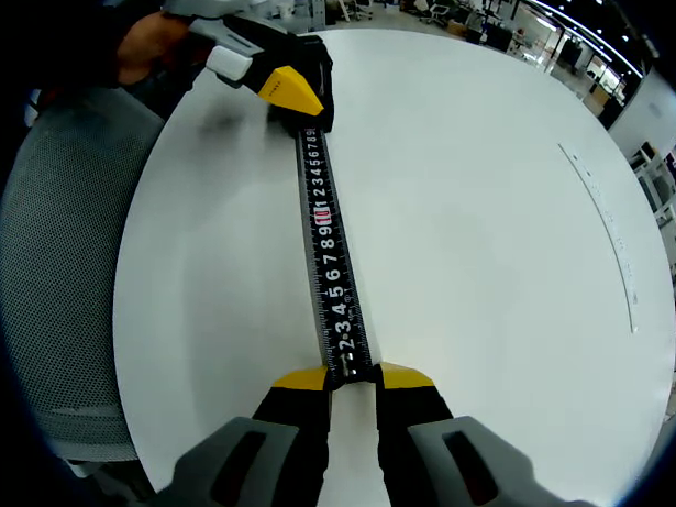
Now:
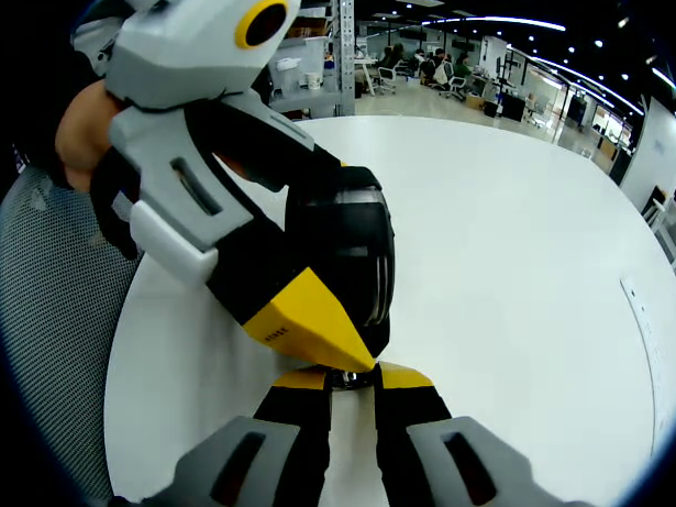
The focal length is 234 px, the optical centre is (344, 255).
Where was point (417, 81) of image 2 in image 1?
[396, 8]
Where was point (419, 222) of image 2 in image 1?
[365, 81]
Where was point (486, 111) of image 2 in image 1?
[469, 38]
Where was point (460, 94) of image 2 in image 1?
[441, 20]
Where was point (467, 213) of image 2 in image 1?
[404, 78]
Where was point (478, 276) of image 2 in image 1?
[407, 104]
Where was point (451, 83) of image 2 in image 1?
[432, 10]
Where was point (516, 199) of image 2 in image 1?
[453, 76]
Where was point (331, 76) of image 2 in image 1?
[302, 5]
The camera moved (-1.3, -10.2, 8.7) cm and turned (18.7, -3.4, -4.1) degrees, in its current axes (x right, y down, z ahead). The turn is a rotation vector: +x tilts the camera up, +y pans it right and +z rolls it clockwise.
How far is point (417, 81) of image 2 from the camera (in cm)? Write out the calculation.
Match in image 1: (396, 8)
Lens distortion: too large to triangulate
Depth ≈ 394.9 cm
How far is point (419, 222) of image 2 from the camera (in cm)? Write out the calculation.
Match in image 1: (365, 81)
Lens distortion: too large to triangulate
Depth ≈ 20.2 cm
